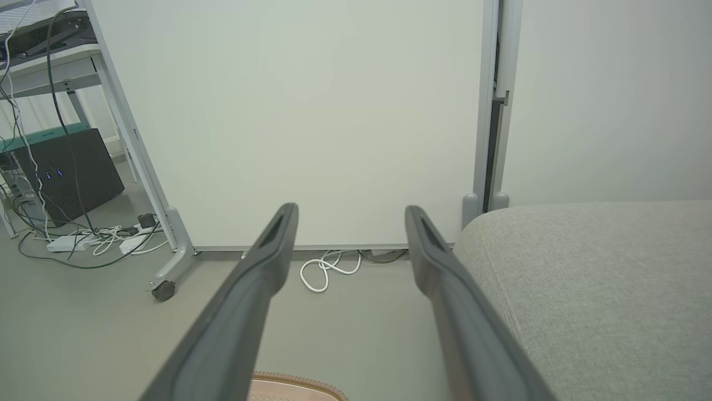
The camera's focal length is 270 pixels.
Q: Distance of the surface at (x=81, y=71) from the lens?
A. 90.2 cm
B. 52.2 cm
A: A
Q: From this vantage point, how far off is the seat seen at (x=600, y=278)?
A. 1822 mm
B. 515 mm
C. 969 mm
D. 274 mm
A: D
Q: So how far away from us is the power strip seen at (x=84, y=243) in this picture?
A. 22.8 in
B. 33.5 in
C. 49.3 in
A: C
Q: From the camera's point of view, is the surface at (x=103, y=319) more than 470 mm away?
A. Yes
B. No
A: A
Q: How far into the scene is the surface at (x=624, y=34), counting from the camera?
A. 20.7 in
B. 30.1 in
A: A
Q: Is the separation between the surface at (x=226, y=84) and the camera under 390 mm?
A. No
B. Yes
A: A
